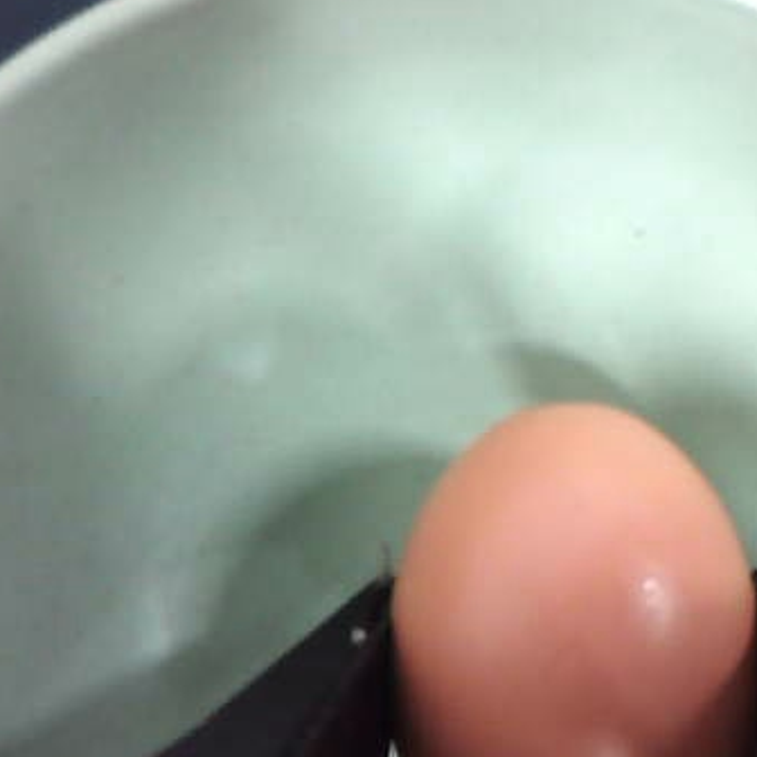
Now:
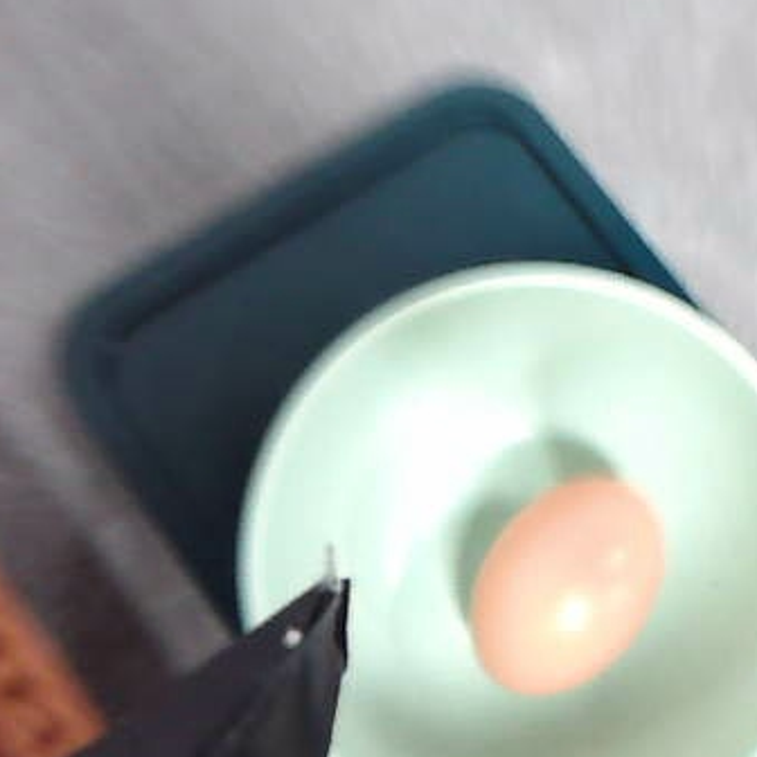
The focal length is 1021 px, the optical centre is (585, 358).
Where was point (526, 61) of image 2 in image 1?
out of view
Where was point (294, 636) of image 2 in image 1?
on the gripper
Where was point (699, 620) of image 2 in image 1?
out of view
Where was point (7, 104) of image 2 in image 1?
out of view
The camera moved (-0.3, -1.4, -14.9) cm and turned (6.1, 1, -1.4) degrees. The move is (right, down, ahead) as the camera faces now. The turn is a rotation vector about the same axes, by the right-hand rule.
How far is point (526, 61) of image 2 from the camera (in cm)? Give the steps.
Match in image 1: out of view, so can't triangulate
Estimated depth ≈ 34.6 cm
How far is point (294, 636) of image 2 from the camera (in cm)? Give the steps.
Match in image 1: it moves with the camera, so can't triangulate
Estimated depth ≈ 10.9 cm
